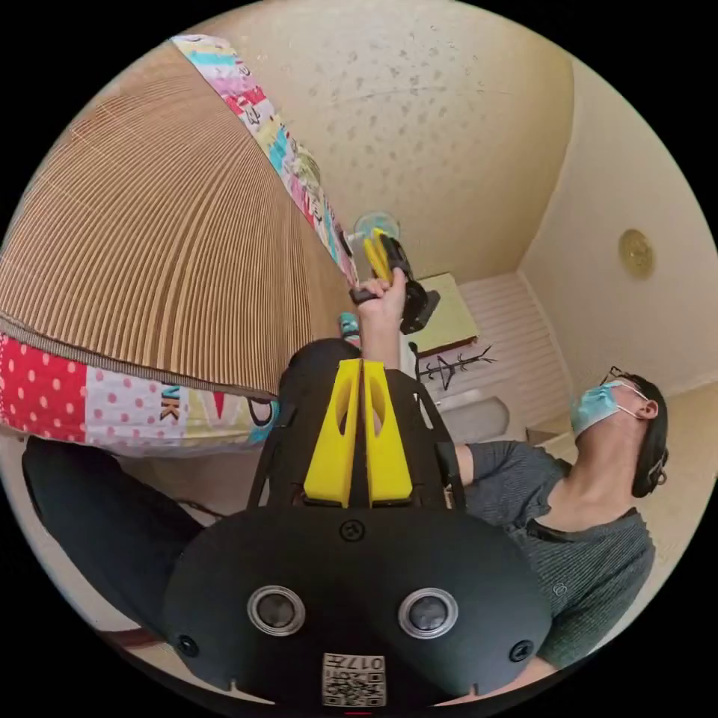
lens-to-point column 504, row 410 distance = 2.48 m
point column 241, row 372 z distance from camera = 0.35 m
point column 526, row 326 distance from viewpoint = 2.62 m
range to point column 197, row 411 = 0.25 m
